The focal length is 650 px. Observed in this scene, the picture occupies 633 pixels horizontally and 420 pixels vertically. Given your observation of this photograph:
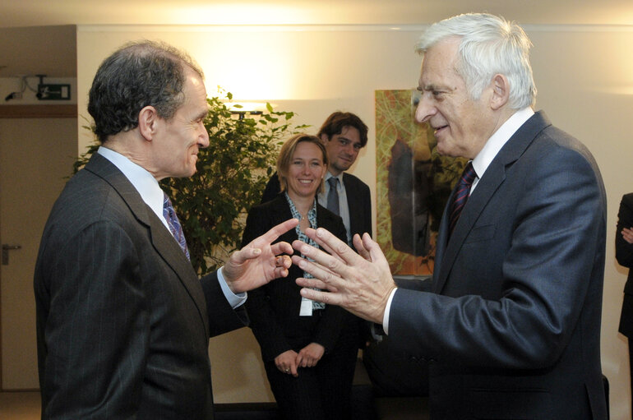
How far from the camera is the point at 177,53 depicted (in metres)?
1.83

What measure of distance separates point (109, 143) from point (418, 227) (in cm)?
418

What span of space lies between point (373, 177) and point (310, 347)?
2.45m

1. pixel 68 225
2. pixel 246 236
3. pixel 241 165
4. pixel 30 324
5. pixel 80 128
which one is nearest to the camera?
pixel 68 225

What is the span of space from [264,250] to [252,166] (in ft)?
8.82

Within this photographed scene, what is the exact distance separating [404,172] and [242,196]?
1.63 metres

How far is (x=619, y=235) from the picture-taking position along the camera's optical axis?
4789 mm

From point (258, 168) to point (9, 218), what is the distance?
404 cm

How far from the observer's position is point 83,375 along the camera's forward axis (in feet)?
4.47

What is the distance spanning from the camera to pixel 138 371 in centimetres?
144

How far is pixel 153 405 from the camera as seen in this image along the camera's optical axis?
1523mm

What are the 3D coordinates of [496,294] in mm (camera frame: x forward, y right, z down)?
(1670, 465, 218)

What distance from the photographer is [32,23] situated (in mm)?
5523

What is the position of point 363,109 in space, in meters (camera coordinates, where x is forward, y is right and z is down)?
(5.66, 0.41, -0.87)

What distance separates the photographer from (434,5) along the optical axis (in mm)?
5062

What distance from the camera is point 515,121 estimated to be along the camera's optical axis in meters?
1.84

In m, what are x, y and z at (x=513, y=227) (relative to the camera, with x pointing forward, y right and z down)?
(1.63, 0.50, 0.04)

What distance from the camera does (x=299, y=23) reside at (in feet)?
18.4

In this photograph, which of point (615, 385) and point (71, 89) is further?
point (71, 89)

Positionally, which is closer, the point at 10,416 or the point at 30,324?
the point at 10,416

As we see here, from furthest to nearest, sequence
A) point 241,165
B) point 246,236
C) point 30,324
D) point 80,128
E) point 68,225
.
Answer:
1. point 30,324
2. point 80,128
3. point 241,165
4. point 246,236
5. point 68,225

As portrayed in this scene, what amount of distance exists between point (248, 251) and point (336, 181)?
8.87 feet

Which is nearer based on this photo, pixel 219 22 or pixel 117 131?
pixel 117 131
